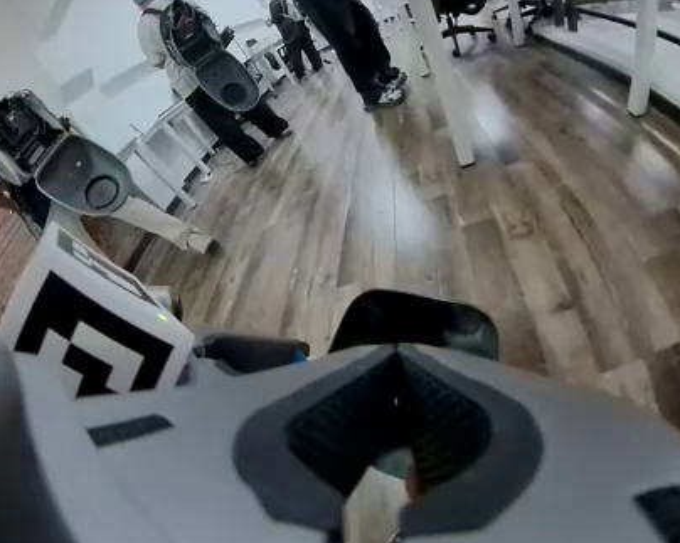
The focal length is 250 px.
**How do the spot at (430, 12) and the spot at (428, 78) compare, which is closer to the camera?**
the spot at (430, 12)

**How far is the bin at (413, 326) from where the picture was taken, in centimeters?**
about 36.8 cm

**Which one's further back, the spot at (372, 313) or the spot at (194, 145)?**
the spot at (194, 145)

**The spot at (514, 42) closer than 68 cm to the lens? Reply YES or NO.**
NO

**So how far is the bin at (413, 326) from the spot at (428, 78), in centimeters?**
about 163.8 cm

